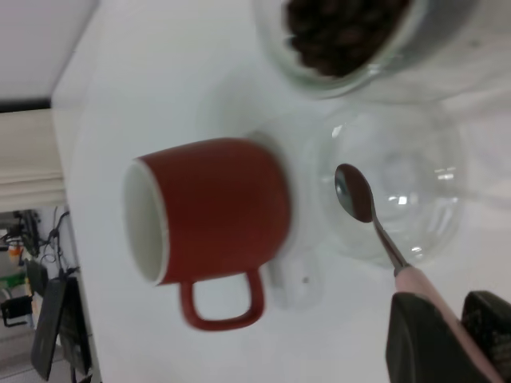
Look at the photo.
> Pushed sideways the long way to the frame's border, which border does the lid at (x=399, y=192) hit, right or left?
Left
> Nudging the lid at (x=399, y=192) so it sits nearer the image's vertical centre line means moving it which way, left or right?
Left
